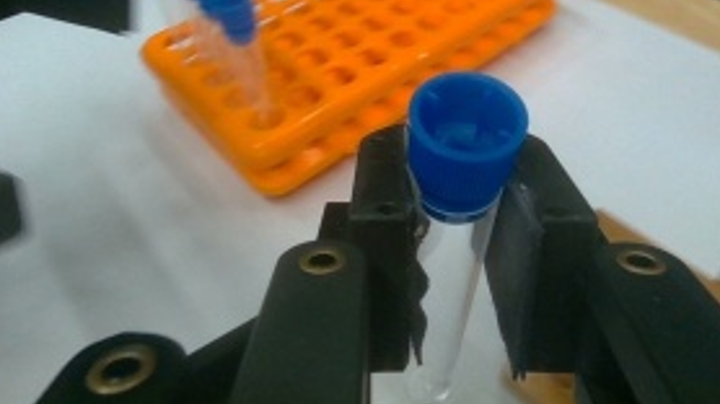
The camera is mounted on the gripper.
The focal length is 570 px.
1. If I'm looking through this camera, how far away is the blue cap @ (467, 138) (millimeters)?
Looks like 85 mm.
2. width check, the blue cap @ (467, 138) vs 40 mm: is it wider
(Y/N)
N
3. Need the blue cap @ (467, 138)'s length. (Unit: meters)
I'd guess 0.022 m.
